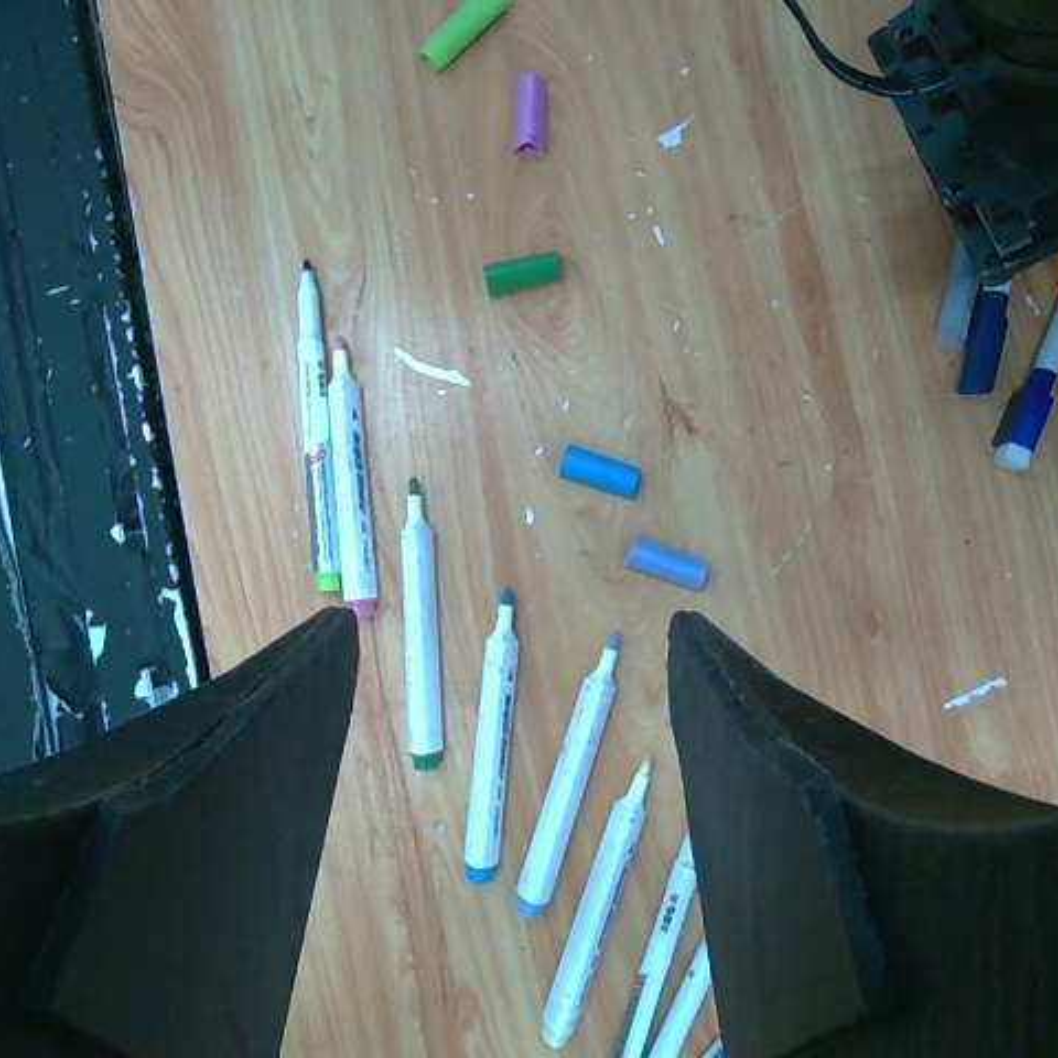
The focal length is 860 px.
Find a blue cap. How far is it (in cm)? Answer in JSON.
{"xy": [600, 472], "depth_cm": 33.2}
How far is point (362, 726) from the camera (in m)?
0.338
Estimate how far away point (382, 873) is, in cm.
33.4
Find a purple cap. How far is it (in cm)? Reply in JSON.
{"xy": [532, 109], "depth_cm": 34.2}
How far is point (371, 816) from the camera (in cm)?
33.5
